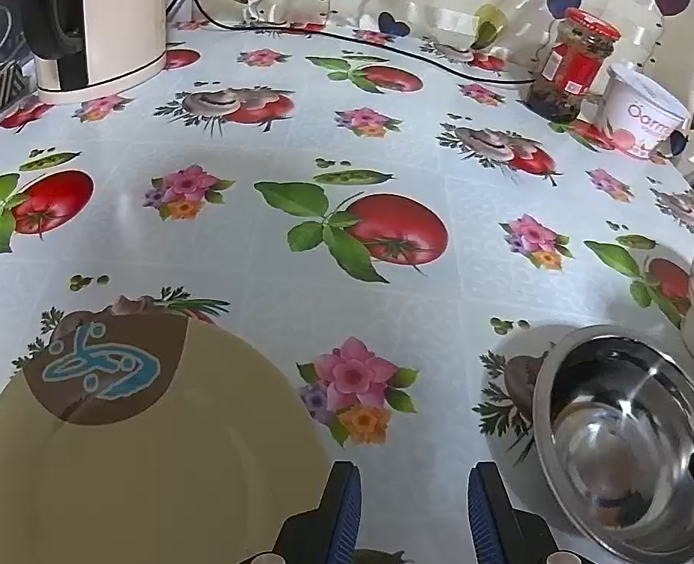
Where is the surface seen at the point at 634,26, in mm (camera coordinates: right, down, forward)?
(375, -382, 483)

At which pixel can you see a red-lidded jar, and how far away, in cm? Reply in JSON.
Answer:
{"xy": [572, 58], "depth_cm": 41.7}

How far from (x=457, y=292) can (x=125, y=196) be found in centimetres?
22.6

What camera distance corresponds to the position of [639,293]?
299mm

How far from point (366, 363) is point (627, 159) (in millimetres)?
440

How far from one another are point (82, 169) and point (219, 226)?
0.137 m

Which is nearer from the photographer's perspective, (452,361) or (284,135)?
(452,361)

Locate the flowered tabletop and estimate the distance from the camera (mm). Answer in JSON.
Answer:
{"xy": [234, 155], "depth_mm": 326}

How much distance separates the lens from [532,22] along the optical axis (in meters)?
0.493

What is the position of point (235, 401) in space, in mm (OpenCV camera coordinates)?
(-44, 45, 174)

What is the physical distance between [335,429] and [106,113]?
0.344m

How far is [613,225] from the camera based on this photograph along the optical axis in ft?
1.154

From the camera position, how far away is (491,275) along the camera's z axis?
0.280 meters

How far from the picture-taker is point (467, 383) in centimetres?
22.5

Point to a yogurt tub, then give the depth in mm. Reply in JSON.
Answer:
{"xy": [647, 110], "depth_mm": 421}

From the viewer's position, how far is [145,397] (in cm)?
17.2

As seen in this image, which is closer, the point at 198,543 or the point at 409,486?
the point at 198,543

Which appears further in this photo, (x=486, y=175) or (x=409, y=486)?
(x=486, y=175)

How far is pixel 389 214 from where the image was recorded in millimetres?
303

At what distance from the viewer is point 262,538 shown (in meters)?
0.145
